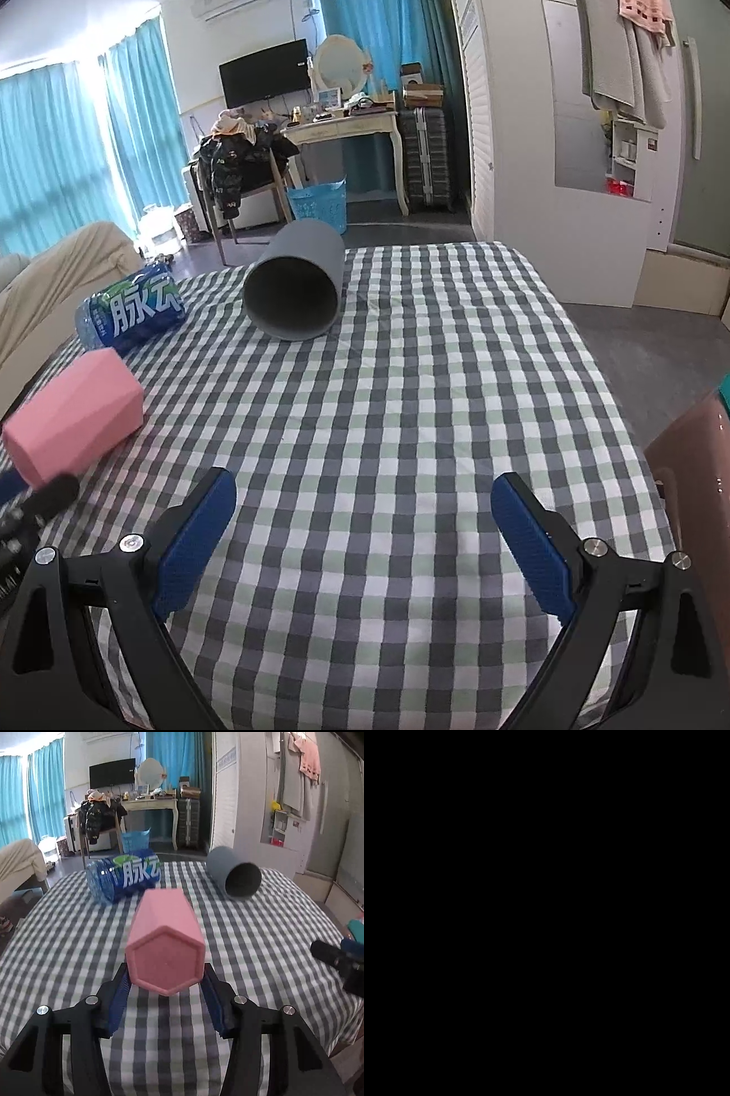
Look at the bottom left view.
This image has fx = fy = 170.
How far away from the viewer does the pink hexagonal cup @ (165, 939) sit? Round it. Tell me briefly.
It's roughly 0.1 m from the lens.
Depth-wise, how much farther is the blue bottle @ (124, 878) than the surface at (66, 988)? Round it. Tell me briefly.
The blue bottle @ (124, 878) sits 0.1 m further back.
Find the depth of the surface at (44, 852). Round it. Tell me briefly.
I'd say 1.9 m.
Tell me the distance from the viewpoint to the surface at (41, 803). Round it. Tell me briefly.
The depth is 1.9 m.
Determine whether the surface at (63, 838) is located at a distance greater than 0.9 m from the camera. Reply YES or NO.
YES
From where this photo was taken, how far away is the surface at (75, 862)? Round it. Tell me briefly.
1.9 m from the camera.
